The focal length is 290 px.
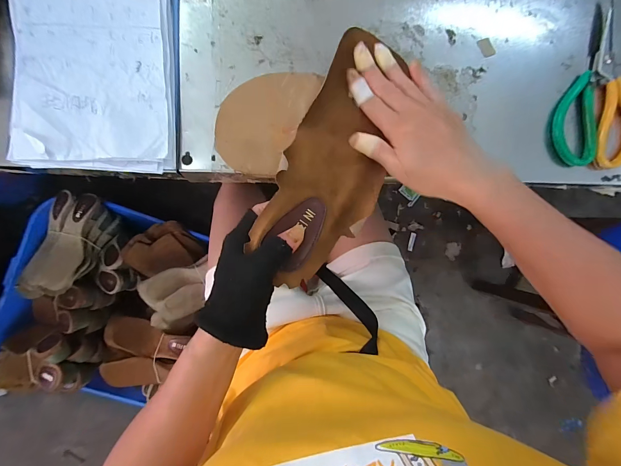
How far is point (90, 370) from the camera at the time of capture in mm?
757

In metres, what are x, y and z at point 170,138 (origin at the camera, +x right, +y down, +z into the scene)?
(-0.136, -0.091, 0.276)

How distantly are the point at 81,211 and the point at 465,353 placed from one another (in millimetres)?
1370

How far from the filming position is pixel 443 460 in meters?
0.164

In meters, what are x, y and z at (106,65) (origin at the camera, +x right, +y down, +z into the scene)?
(-0.190, -0.156, 0.267)

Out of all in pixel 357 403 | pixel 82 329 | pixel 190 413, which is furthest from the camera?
pixel 82 329

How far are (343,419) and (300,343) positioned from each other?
15.9cm

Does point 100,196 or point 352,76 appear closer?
point 352,76

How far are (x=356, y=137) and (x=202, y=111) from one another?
0.159 m

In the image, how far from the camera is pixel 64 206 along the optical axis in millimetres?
737

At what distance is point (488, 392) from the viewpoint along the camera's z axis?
115.5 cm

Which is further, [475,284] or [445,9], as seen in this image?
[475,284]

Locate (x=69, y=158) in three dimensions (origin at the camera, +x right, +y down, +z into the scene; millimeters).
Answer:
(-221, -68, 262)

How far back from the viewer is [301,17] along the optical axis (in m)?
0.294

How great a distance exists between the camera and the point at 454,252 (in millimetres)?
1081

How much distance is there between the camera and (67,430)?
3.138 feet

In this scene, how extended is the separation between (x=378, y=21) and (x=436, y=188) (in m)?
0.193

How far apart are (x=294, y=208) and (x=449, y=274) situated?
3.328ft

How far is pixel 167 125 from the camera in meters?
0.275

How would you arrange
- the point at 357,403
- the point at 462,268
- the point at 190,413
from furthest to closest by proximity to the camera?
the point at 462,268 → the point at 190,413 → the point at 357,403

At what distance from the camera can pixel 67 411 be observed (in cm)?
95.3

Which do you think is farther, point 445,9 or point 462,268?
point 462,268

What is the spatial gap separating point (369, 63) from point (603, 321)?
0.305m
